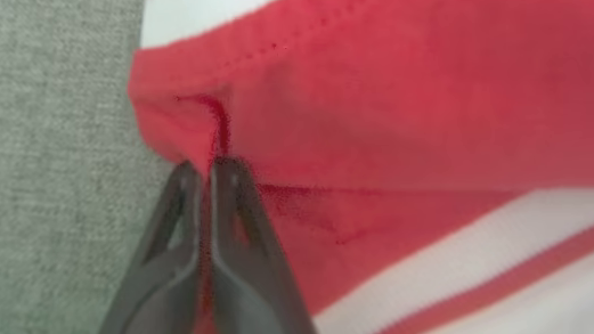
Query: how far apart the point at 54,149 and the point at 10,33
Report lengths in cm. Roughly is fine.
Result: 3 cm
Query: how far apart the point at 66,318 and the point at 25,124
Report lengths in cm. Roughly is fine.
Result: 4 cm
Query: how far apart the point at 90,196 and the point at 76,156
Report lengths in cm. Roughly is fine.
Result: 1 cm
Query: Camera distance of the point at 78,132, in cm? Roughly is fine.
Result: 10 cm
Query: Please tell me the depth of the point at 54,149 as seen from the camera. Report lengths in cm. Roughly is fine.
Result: 10 cm
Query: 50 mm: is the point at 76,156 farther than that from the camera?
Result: Yes
